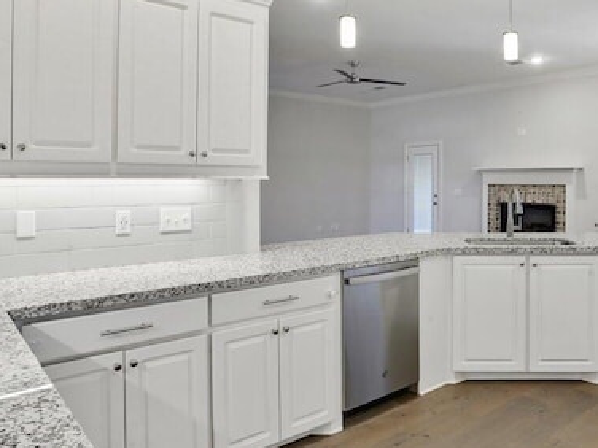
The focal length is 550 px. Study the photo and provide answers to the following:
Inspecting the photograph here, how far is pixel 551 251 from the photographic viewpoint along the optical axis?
3157mm

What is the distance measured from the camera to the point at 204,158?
2669 millimetres

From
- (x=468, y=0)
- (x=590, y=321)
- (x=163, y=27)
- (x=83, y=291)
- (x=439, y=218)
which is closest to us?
(x=83, y=291)

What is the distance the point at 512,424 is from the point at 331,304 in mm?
1151

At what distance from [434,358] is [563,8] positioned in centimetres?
339

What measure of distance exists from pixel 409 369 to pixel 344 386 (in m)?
0.52

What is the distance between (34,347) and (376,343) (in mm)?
1643

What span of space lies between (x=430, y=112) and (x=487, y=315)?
6.35m

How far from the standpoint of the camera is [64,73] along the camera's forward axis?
7.55 ft

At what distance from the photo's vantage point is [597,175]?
6.77 meters

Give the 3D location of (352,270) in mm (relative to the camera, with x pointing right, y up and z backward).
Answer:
(279, -238, -2784)

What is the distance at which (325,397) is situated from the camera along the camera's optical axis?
2714 millimetres

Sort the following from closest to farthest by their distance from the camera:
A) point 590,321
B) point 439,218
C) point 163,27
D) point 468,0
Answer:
point 163,27 → point 590,321 → point 468,0 → point 439,218

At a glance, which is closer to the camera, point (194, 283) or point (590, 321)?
point (194, 283)

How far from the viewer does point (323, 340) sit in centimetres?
268

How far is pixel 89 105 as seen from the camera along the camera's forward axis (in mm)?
2362

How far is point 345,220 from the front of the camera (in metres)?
9.92

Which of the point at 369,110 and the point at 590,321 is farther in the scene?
the point at 369,110

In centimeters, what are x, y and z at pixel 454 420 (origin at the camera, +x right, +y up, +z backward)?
(83, -104, -286)

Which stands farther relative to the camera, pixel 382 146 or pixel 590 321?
pixel 382 146

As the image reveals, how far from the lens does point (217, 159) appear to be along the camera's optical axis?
8.89ft

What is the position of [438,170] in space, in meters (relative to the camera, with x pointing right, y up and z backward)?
(2.36, 0.90, -8.94)

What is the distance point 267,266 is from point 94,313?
2.65 ft
